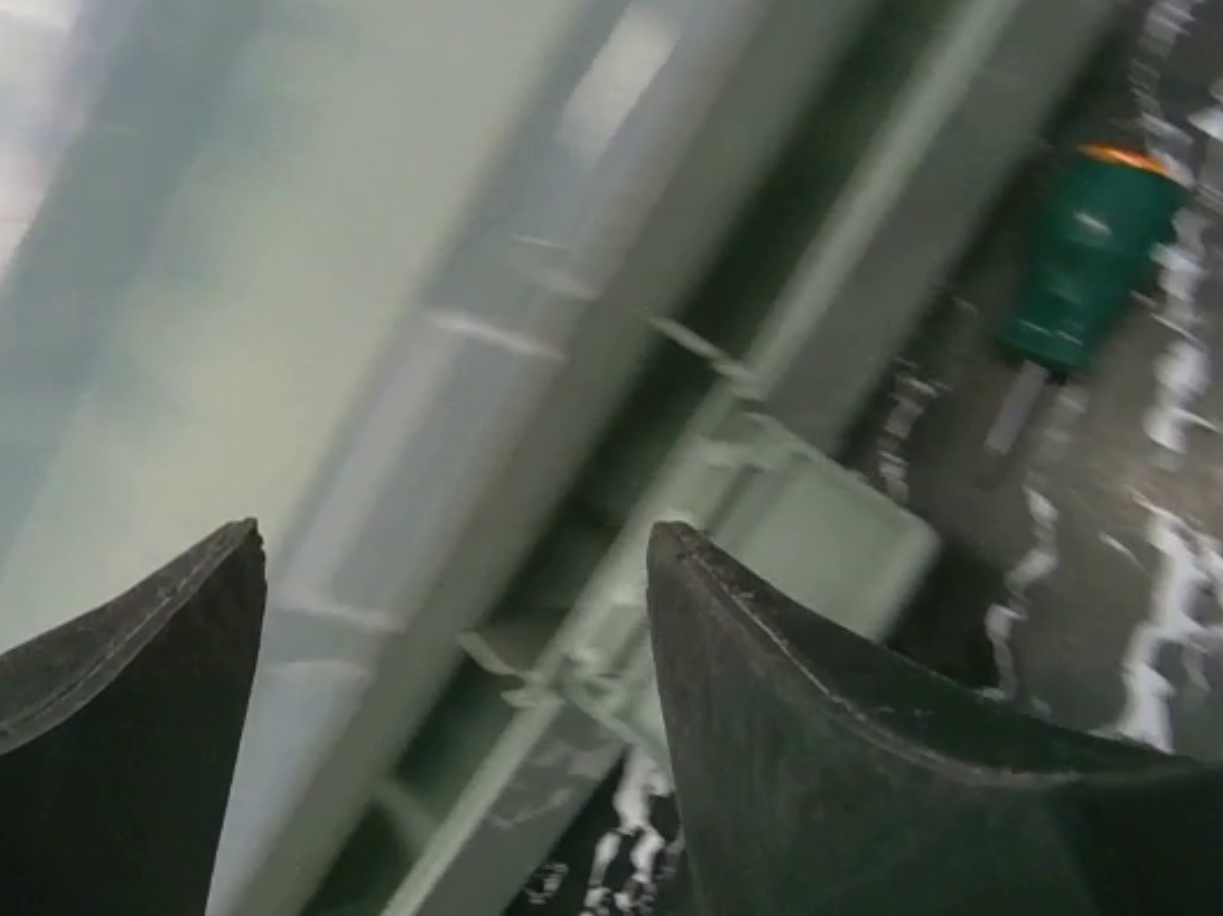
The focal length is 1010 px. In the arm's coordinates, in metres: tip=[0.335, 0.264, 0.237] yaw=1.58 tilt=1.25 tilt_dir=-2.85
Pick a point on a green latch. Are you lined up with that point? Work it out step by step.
Green latch: pixel (780, 519)
Going straight down, the gripper lands at: (905, 615)
Gap right in the image ≈ 0.001 m
Gap up in the image ≈ 0.018 m
Image right, in the arm's axes = (cos(yaw), sin(yaw)) = (cos(1.58), sin(1.58)) = (-0.009, 1.000)
Image up, in the arm's axes = (-sin(yaw), cos(yaw)) = (-1.000, -0.009)
Move = gap right * image right + gap up * image up = 0.001 * (-0.009, 1.000) + 0.018 * (-1.000, -0.009) = (-0.018, 0.001) m
Target = tip + move = (0.335, 0.264) + (-0.018, 0.001) = (0.317, 0.265) m
Distance to move = sqrt((-0.018)^2 + 0.001^2) = 0.018 m
Lined up (within 0.02 m)? 0.018 < 0.02, so yes
